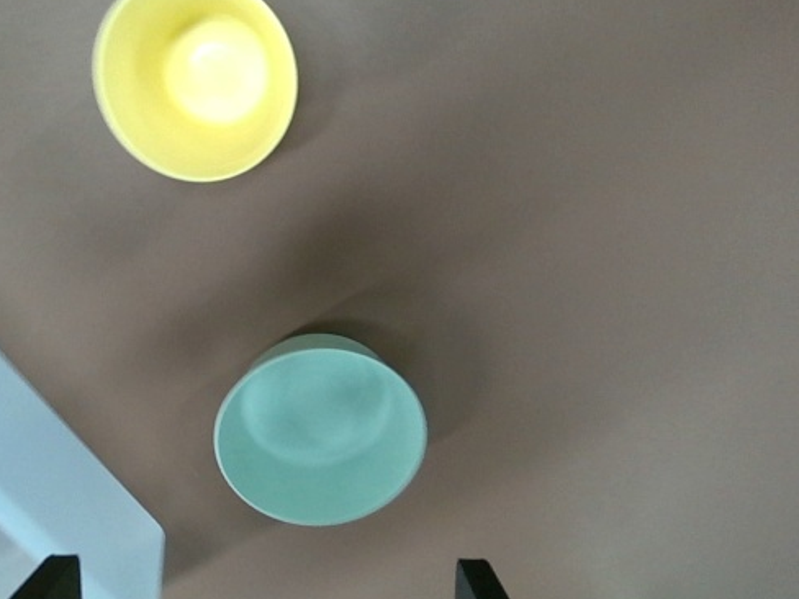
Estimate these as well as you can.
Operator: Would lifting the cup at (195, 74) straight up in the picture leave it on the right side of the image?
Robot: no
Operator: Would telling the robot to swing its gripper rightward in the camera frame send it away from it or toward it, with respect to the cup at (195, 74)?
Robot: away from it
